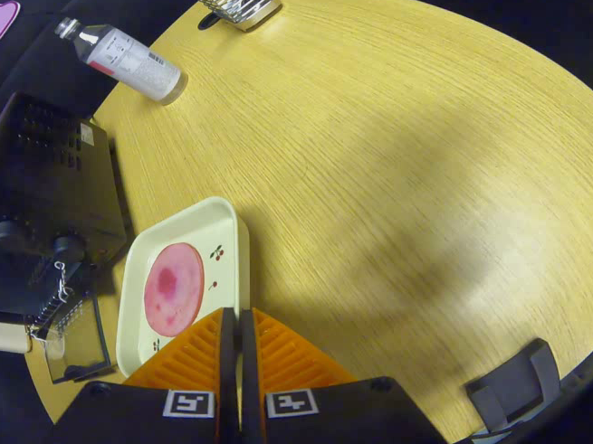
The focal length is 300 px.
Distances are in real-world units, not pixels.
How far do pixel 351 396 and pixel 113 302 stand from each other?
0.341 meters

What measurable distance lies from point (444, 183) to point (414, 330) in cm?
11.0

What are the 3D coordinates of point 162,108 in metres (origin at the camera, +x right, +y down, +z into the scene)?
(-0.181, -0.181, 0.351)

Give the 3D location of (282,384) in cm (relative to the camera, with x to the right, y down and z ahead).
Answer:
(-0.2, 6.3, 8.6)

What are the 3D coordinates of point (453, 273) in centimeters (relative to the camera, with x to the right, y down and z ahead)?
(10.1, 3.9, 16.8)

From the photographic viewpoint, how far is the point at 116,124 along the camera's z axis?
1.336 ft

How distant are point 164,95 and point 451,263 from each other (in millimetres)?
384

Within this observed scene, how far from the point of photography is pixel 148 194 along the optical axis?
320mm

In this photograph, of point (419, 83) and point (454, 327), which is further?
point (419, 83)

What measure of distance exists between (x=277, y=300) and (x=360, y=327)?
6.7 centimetres

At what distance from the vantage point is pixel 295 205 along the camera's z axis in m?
0.230

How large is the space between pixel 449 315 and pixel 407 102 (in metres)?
0.176

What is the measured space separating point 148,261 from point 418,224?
0.223 metres

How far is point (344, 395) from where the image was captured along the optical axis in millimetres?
71

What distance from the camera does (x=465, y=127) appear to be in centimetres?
17.9

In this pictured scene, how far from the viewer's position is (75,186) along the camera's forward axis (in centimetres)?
24.5

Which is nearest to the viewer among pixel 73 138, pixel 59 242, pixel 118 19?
pixel 59 242

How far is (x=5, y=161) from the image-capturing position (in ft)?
0.559

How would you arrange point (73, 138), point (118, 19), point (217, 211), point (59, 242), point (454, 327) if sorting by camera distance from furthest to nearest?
point (118, 19) > point (73, 138) > point (59, 242) > point (217, 211) > point (454, 327)

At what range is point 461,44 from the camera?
18.4 cm

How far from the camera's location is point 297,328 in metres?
0.205

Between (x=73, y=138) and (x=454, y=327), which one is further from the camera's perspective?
(x=73, y=138)

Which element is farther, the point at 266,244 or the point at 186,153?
the point at 186,153
